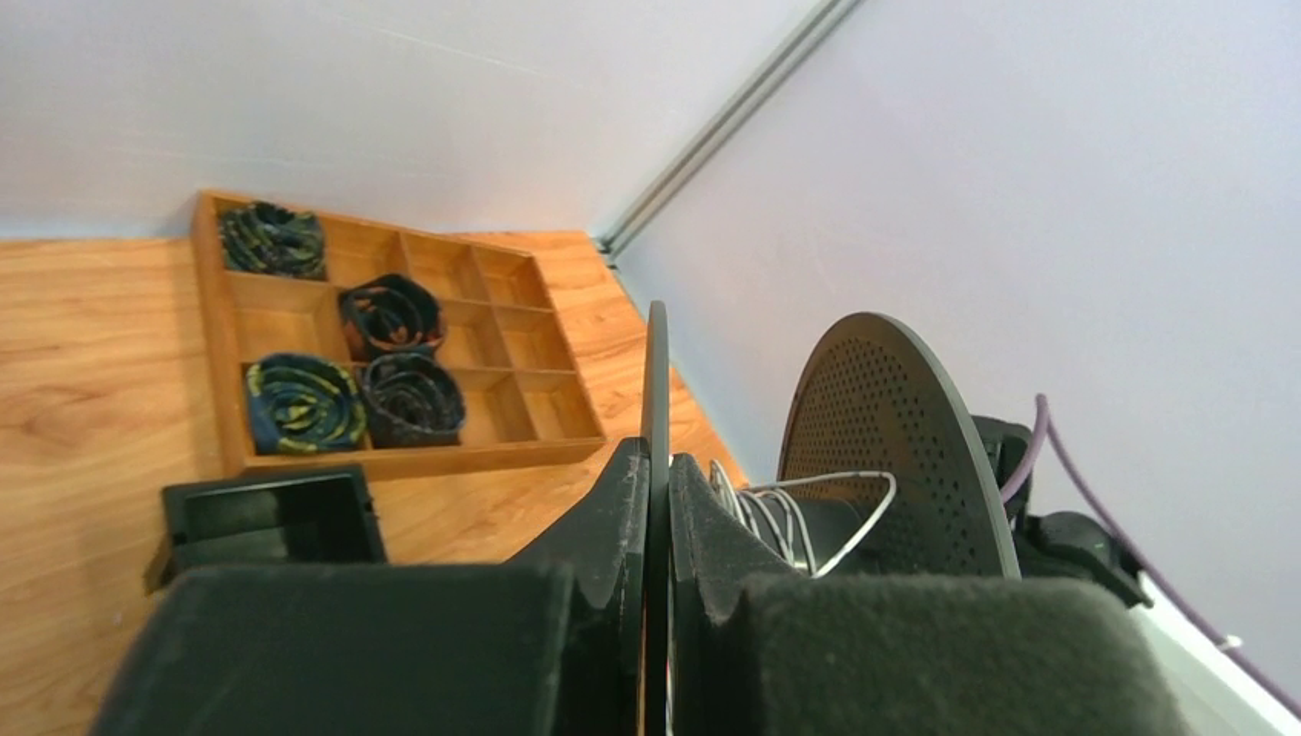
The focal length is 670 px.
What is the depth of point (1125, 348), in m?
0.713
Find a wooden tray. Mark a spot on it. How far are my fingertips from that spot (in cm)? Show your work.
Where the fingertips would meet: pixel (659, 457), depth ~ 14.9 cm
Wooden tray: pixel (269, 313), depth ~ 57.7 cm
Forward = object depth - fingertip depth = 57.7 - 14.9 = 42.8 cm
Right of the fingertips ~ -34.5 cm
Down from the fingertips ~ -7.2 cm
Distance = sqrt(forward**2 + right**2 + down**2) = sqrt(42.8**2 + (-34.5)**2 + (-7.2)**2) = 55.4 cm
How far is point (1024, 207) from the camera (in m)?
0.746
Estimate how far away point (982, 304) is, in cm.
78.8
